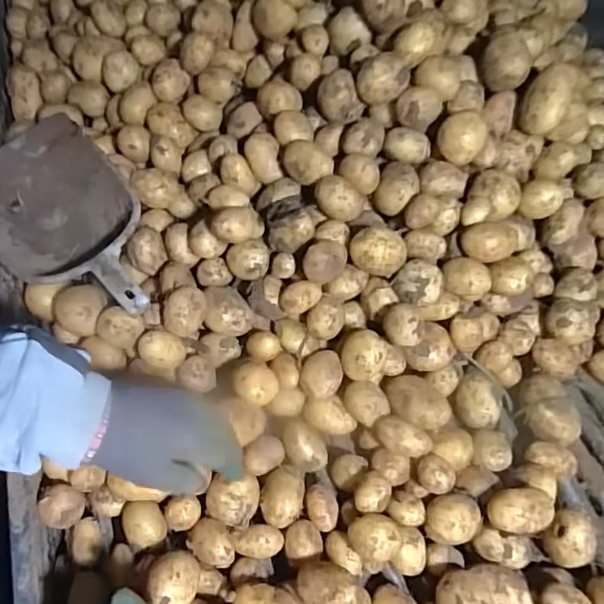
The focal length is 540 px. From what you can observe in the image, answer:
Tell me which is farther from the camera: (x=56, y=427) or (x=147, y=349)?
(x=147, y=349)

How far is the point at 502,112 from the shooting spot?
0.694 meters

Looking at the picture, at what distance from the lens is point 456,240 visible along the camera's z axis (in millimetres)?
631

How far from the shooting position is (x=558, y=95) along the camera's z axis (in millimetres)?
652

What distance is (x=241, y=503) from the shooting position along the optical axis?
51.6cm

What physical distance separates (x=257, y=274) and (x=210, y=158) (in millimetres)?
199

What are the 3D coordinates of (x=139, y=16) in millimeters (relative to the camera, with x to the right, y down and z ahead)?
(-245, -419, 817)

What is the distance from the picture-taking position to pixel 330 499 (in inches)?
21.45

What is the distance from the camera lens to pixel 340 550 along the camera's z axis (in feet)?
1.710

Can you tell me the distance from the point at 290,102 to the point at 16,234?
37.7cm

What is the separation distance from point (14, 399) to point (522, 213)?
568 millimetres

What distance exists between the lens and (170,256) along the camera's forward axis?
638 millimetres

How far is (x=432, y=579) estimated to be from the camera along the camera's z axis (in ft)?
1.739

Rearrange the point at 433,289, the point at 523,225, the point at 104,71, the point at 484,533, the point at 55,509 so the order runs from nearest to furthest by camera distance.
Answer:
1. the point at 55,509
2. the point at 484,533
3. the point at 433,289
4. the point at 523,225
5. the point at 104,71

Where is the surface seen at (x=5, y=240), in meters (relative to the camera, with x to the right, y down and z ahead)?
(-0.368, -0.077, 0.627)

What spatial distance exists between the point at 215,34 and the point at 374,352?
478 millimetres

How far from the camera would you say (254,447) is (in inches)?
22.20

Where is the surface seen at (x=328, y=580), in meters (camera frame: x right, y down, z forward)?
(0.023, 0.248, 0.463)

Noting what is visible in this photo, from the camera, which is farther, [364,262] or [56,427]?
[364,262]

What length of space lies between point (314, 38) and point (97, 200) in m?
0.326

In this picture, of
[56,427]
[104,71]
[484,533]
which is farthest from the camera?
[104,71]

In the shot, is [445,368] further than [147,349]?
Yes

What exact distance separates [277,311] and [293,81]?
0.297 metres
